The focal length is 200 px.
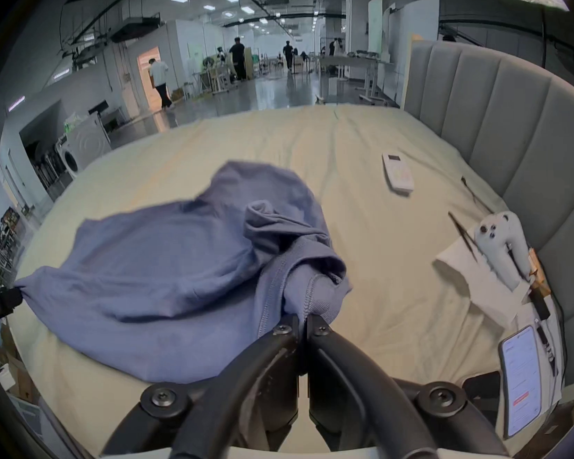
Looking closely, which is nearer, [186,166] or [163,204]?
[163,204]

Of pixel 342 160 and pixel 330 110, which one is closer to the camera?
pixel 342 160

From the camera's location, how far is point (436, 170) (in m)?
0.361

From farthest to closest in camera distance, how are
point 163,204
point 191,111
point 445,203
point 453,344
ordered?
point 191,111 > point 163,204 > point 445,203 > point 453,344

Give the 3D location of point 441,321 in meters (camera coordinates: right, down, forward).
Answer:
(0.185, 0.112, 0.172)

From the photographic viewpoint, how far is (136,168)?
1.793ft

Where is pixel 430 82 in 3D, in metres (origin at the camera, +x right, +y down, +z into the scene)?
(0.491, -0.529, 0.437)

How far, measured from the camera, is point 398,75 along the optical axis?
213.6 cm

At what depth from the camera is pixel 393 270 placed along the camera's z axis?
0.230 meters

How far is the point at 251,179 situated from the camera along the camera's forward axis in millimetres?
342

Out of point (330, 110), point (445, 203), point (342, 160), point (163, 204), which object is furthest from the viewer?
point (330, 110)

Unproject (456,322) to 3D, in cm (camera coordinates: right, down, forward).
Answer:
(20.7, 11.6, 16.3)

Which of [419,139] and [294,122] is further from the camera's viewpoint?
[294,122]

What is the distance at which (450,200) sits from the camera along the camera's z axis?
0.300m

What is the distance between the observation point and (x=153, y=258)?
0.269 meters

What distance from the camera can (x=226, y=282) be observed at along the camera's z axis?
217mm

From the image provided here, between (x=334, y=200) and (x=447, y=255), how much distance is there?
204 mm

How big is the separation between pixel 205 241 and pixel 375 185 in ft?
1.023

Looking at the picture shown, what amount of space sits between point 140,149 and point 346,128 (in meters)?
0.877

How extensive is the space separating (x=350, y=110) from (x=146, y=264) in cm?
82.5

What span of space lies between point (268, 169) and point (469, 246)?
0.378 meters

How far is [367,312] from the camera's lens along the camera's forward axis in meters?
0.202

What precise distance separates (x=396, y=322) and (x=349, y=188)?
24.0 cm
